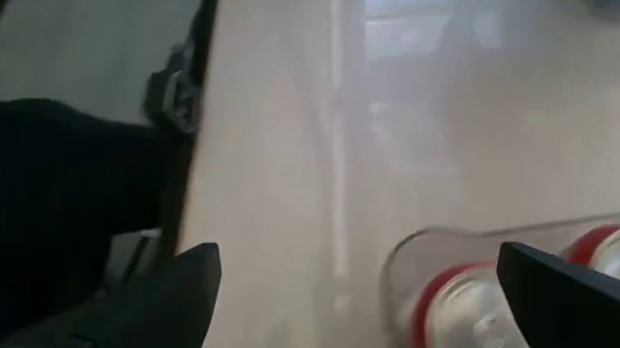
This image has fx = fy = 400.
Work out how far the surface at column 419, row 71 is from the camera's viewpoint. ~379mm.
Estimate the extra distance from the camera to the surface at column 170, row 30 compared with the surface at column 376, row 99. ~82mm.
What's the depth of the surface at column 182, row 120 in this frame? ~364mm.
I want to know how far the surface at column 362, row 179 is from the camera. ~342mm.
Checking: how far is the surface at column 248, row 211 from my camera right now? ~347mm.
